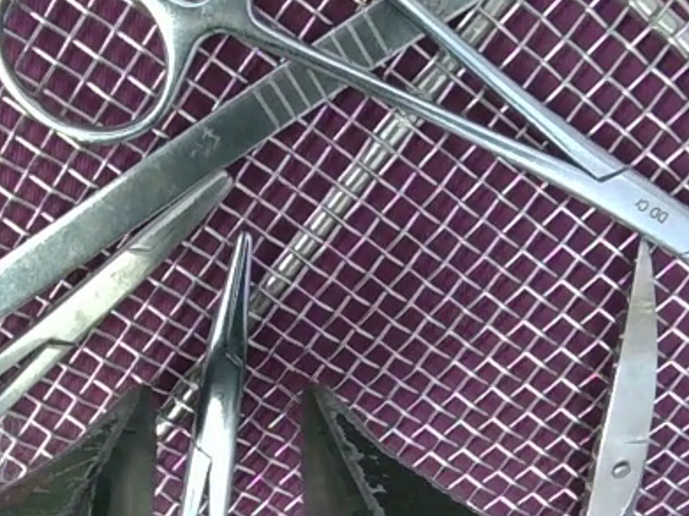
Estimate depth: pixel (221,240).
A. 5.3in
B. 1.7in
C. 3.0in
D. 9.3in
A.
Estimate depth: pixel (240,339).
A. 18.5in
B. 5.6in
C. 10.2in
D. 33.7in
B.
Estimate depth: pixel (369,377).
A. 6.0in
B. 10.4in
A.
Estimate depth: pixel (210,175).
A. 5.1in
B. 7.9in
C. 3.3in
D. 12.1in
A.
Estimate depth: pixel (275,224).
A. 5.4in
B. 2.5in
A.
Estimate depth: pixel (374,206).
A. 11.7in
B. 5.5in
B.
